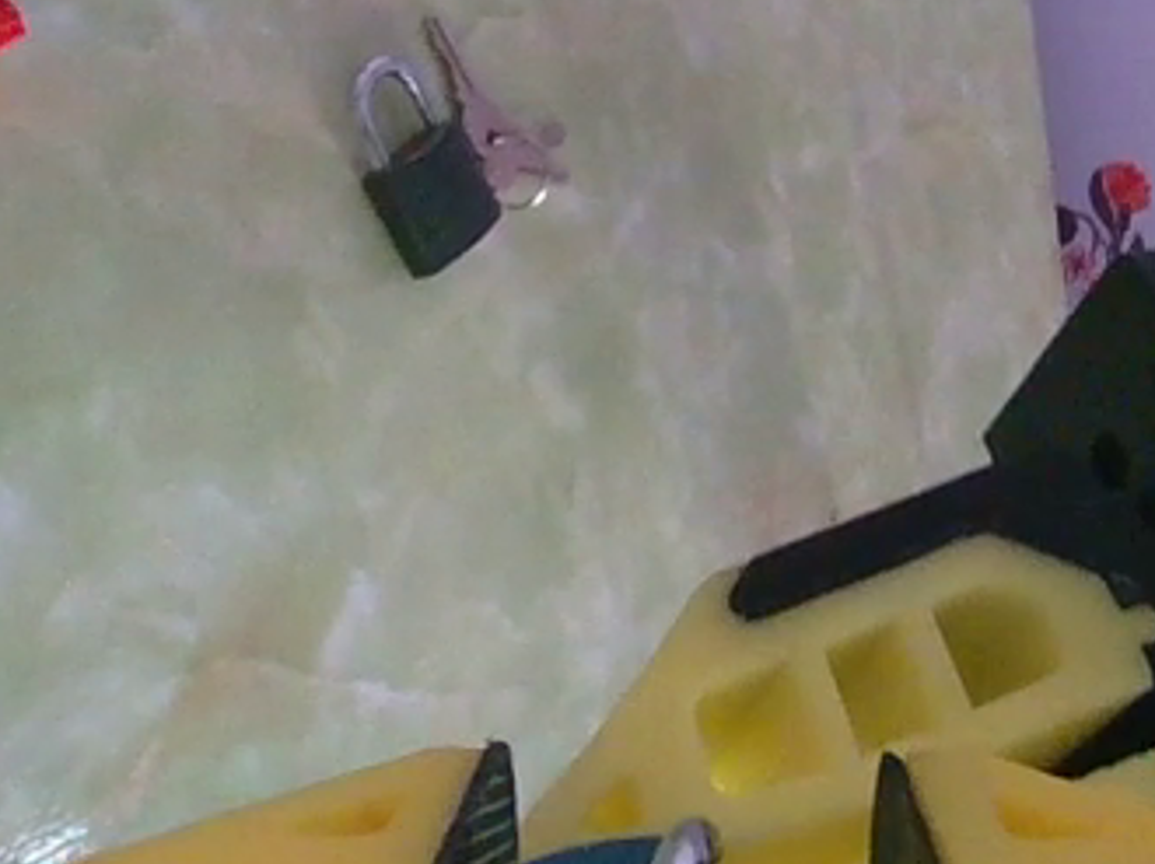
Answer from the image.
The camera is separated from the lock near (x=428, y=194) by thirty-three centimetres.
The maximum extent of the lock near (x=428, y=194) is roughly five centimetres.
